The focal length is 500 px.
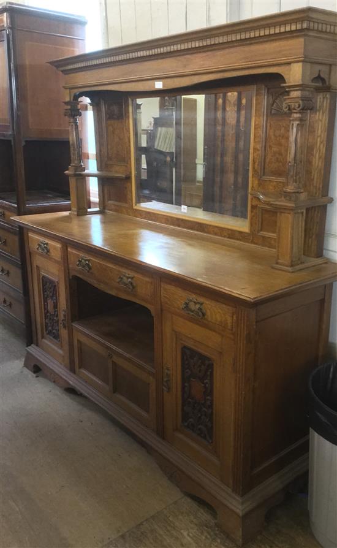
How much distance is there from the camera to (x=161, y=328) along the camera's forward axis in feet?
6.24

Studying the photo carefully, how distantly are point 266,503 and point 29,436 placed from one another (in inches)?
45.6

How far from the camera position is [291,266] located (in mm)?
1716

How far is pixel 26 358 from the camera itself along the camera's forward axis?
2.99m

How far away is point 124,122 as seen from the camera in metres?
2.59

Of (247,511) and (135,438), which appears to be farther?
(135,438)

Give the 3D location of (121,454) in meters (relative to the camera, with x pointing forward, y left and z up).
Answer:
(2.23, 0.21, -0.81)

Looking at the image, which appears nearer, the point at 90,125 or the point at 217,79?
the point at 217,79

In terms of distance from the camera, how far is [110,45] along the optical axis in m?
2.88

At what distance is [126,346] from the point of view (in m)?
2.25

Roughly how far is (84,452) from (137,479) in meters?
0.30

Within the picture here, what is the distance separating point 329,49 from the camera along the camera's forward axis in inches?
62.7

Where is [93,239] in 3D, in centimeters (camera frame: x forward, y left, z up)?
(222, 34, 15)

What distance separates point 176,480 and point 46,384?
1153 millimetres

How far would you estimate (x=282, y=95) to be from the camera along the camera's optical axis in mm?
1805

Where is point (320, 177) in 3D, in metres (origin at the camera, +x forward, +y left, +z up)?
(1.75, -0.53, 0.34)

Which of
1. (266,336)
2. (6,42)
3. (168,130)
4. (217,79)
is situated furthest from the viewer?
(6,42)

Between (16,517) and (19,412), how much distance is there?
0.73m

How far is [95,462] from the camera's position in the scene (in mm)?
2170

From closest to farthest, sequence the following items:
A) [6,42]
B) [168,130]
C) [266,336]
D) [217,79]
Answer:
[266,336] < [217,79] < [168,130] < [6,42]

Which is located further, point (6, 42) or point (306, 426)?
point (6, 42)

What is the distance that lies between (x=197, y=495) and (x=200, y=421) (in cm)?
28

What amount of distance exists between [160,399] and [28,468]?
0.67 metres
